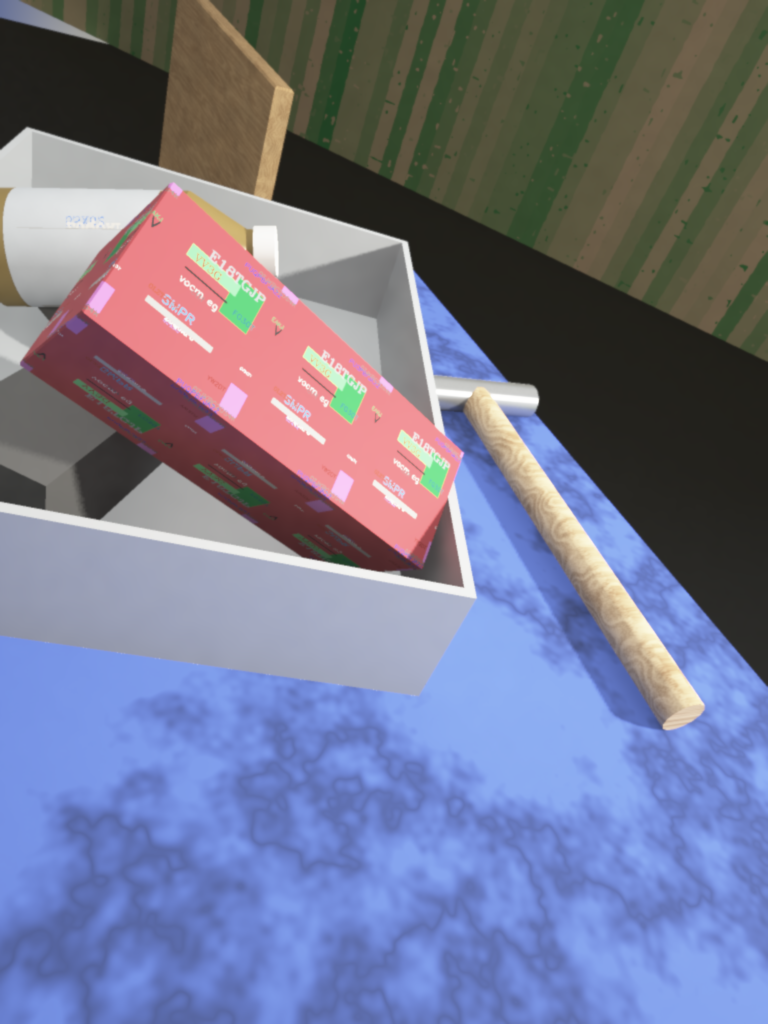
nearest to cam (the box at pixel (247, 393)|the hammer at pixel (572, 544)) ... the box
the box at pixel (247, 393) → the hammer at pixel (572, 544) length ... 25.1 cm
nearest pick (the surface at (53, 507), the surface at (682, 232)) ... the surface at (53, 507)
the surface at (363, 419) distance from the surface at (362, 1006) ... 22.9 cm
the surface at (386, 374)/the surface at (404, 526) closer to camera ... the surface at (404, 526)
the surface at (363, 419) or the surface at (362, 1006) in front ... the surface at (362, 1006)
the surface at (298, 426) distance from viewpoint ... 31.0 cm
Euclidean the surface at (682, 232)–the surface at (298, 426) ... 371.0 cm
